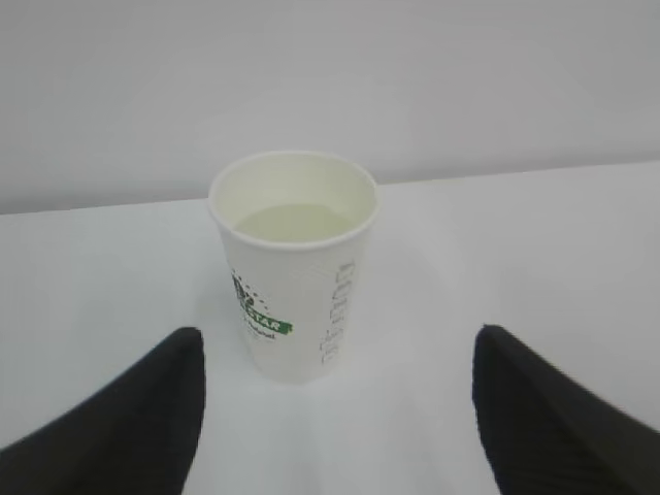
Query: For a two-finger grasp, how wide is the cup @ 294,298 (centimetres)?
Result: 7.1
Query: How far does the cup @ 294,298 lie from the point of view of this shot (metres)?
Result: 0.247
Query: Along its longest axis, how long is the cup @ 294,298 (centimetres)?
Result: 12.2
